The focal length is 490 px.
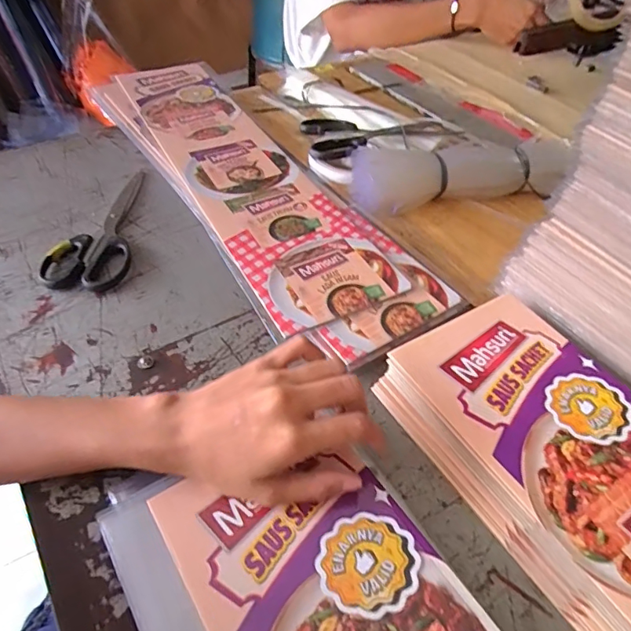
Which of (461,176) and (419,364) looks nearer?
(419,364)

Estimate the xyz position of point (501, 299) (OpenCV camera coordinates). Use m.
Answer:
(0.151, -0.013, 0.394)

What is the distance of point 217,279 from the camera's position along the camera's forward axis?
438 millimetres

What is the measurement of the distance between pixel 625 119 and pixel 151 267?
37.9cm

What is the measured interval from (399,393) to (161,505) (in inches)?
6.79

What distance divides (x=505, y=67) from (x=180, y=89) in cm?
52.2

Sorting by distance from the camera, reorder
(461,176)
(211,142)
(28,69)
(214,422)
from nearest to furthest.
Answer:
(214,422)
(461,176)
(211,142)
(28,69)

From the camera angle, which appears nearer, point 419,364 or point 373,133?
point 419,364

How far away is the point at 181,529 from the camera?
279mm

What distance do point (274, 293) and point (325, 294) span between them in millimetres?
43

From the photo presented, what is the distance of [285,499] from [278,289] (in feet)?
0.596

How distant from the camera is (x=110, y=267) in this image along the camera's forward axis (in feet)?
1.434

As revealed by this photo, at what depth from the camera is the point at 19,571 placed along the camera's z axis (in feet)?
3.410

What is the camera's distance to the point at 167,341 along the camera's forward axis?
389 mm

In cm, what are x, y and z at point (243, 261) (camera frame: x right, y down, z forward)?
(-6.4, -4.8, 43.4)

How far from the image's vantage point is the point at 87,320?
0.399m

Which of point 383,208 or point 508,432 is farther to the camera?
point 383,208

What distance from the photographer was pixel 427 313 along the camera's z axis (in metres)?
0.402

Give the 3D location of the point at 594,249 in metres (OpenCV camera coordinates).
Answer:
(0.199, -0.047, 0.347)

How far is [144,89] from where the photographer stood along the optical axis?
26.76 inches

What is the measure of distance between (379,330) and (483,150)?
0.259 metres

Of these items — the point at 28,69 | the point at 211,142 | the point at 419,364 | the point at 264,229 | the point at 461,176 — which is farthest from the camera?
the point at 28,69

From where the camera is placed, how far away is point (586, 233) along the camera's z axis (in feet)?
1.151
